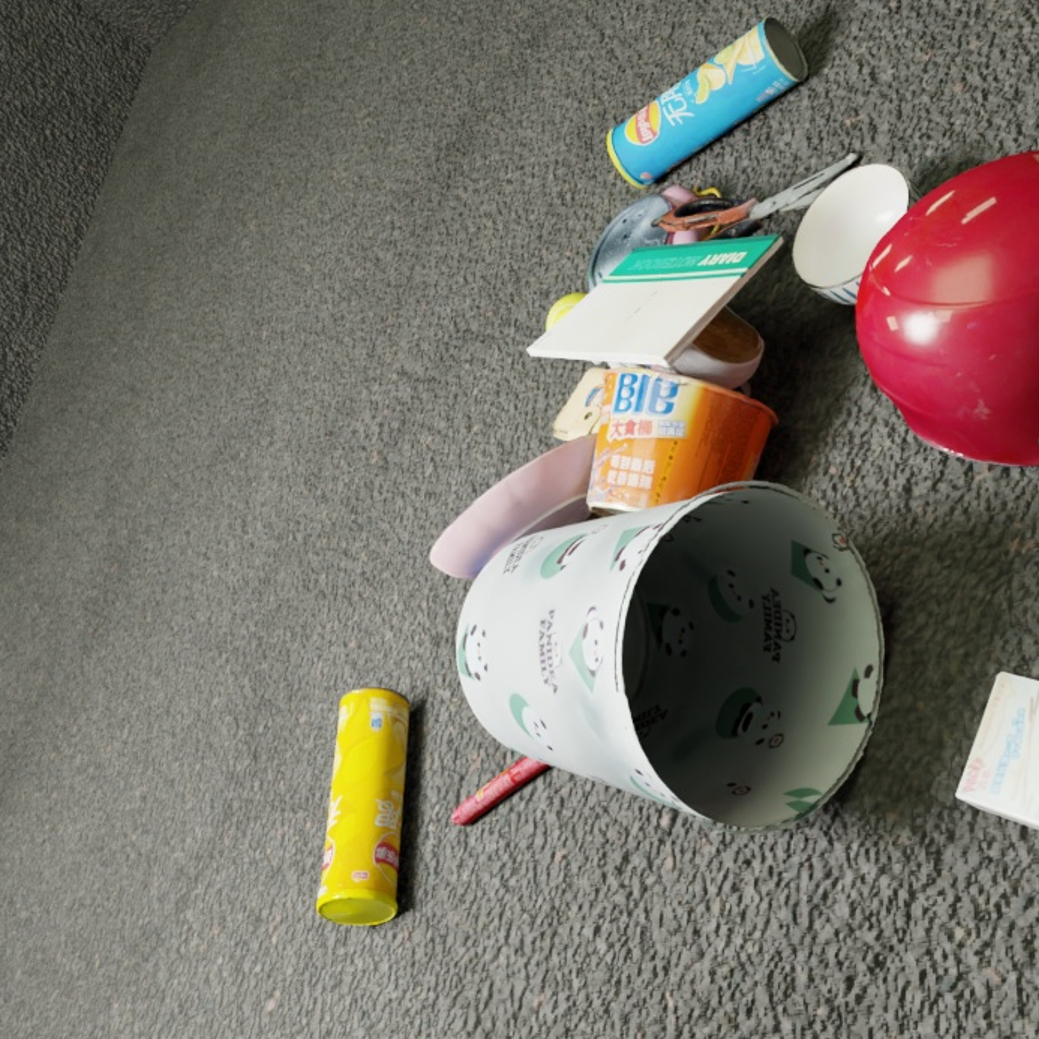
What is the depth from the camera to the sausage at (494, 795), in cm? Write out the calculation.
Edges: (452, 822), (538, 760)
True size across the view ≈ 9.3 cm
Size in the image = √((538 − 452)² + (822 − 760)²) = 106 px
Focal length ≈ 1380 px
Distance from the camera = focal length × true size / size in the image = 1380 × 9.3 / 106 = 121.1 cm
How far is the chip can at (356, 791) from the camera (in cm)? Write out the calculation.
Edges: (370, 687), (355, 924)
True size across the view ≈ 22.3 cm
Size in the image = √((370 − 355)² + (924 − 687)²) = 237 px
Distance from the camera = focal length × true size / size in the image = 1380 × 22.3 / 237 = 129.8 cm
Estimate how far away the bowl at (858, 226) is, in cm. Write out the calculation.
Edges: (885, 164), (814, 290)
True size across the view ≈ 11.8 cm
Size in the image = √((885 − 814)² + (290 − 164)²) = 145 px
Distance from the camera = focal length × true size / size in the image = 1380 × 11.8 / 145 = 112.3 cm
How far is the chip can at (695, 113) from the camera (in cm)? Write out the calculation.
Edges: (616, 170), (796, 40)
True size across the view ≈ 22.3 cm
Size in the image = √((796 − 616)² + (170 − 40)²) = 222 px
Distance from the camera = focal length × true size / size in the image = 1380 × 22.3 / 222 = 138.6 cm
